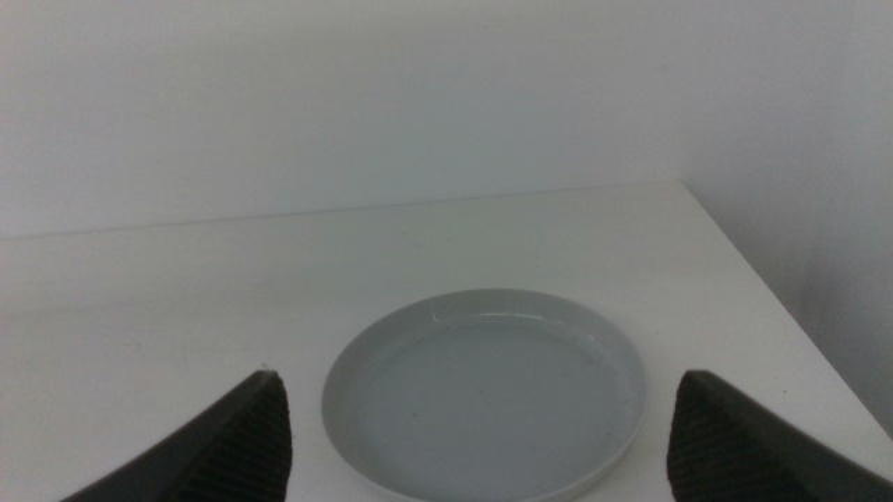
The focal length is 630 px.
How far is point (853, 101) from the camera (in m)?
0.575
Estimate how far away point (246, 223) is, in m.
0.629
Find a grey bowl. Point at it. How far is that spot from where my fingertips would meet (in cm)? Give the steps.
Where the fingertips would meet: at (481, 417), depth ≈ 11.9 cm
Grey bowl: at (486, 393), depth ≈ 37.6 cm
Ahead = object depth - fingertip depth = 37.6 - 11.9 = 25.7 cm
Right of the fingertips ≈ 1.7 cm
Down from the fingertips ≈ 5.4 cm
Total distance = sqrt(ahead^2 + right^2 + down^2) = sqrt(25.7^2 + 1.7^2 + 5.4^2) = 26.3 cm
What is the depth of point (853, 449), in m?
0.319
